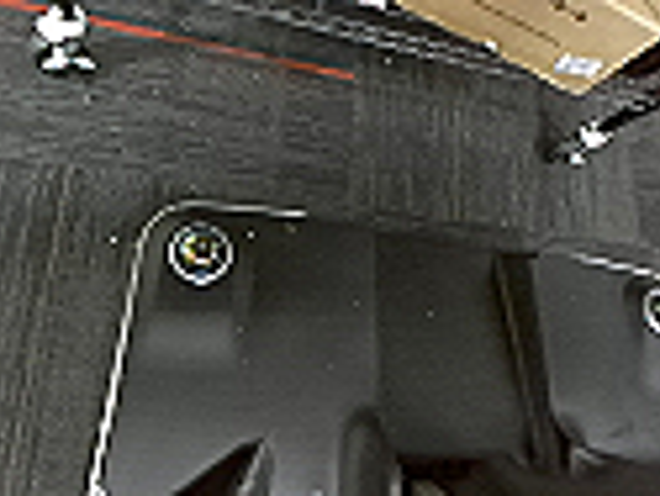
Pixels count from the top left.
How far from the camera would you say the brown cardboard box near column 535, row 34 is?
Answer:
60.9 cm
quick q: the point at column 562, row 166 under 41 cm from the cam?
Answer:
nope
The floor near column 13, row 266 — depth?
Answer:
59.5 cm
please estimate depth for the point at column 498, row 134
Answer:
89.0 cm
Give me the range from the camera to the point at column 578, row 145.
Answer:
85.0 cm
